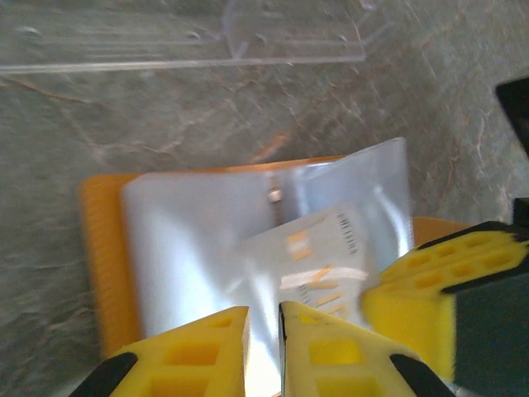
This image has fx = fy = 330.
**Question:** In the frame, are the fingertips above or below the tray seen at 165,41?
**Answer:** The fingertips appear below the tray seen at 165,41 in the frame.

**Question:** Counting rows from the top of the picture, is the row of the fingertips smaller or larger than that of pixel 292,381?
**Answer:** The row number is smaller for the fingertips.

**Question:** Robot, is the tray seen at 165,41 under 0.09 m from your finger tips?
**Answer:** no

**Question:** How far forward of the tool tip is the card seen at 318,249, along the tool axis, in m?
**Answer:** Measured along the approach axis, the fingertips are short of the card seen at 318,249 by 0.045 m.

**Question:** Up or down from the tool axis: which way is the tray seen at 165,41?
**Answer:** To aim directly at the tray seen at 165,41, the end effector must shift, in its own frame, up.

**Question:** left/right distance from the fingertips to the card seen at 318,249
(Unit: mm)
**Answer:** The horizontal offset in the image from the tool tip to the card seen at 318,249 is 23 mm to the right.

